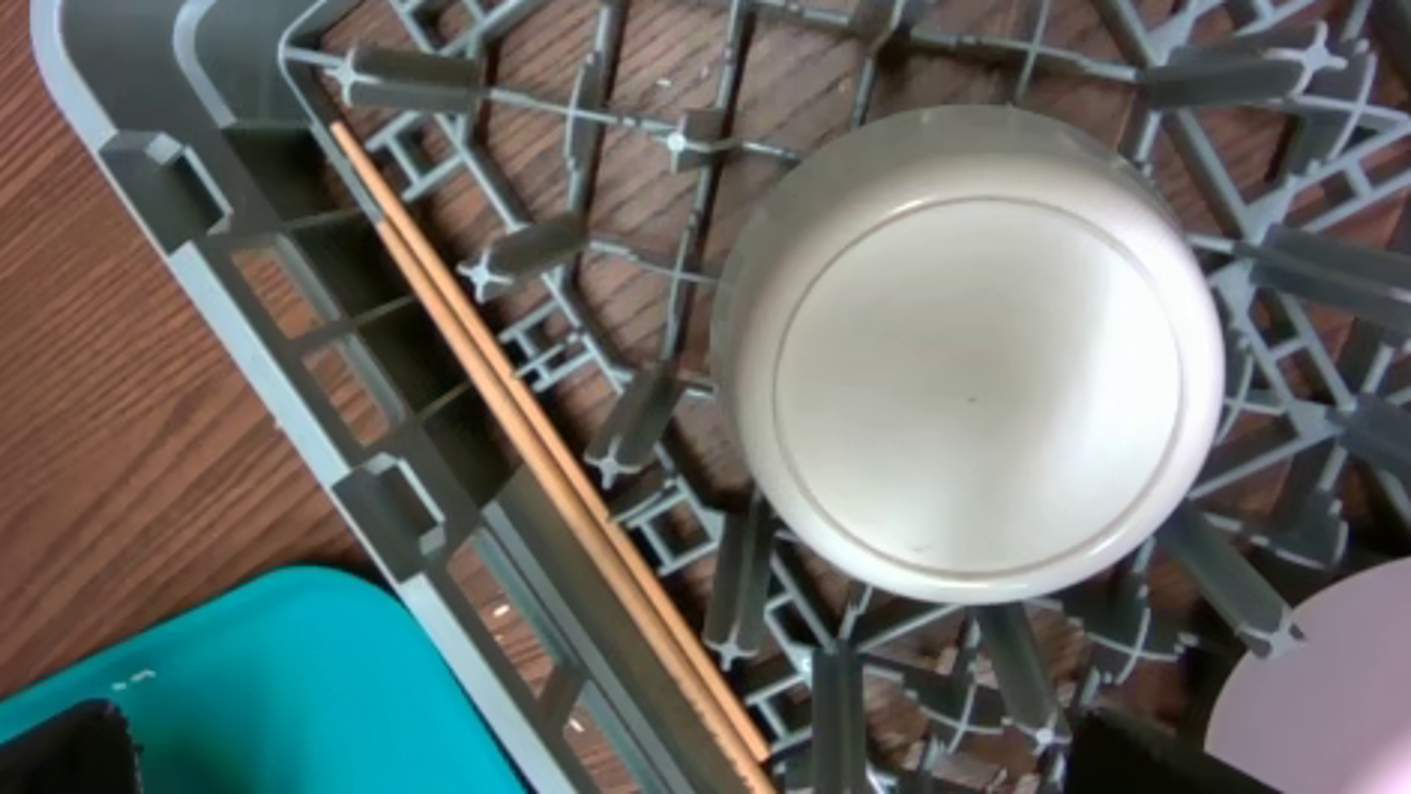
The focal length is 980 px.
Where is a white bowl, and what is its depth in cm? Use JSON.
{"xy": [969, 346], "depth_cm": 19.8}
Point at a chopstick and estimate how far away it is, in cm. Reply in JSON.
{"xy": [456, 316], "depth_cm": 30.2}
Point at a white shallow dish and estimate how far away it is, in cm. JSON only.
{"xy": [1394, 723], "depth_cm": 20.7}
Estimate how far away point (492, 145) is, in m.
0.303
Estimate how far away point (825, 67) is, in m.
0.276
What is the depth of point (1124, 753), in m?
0.085
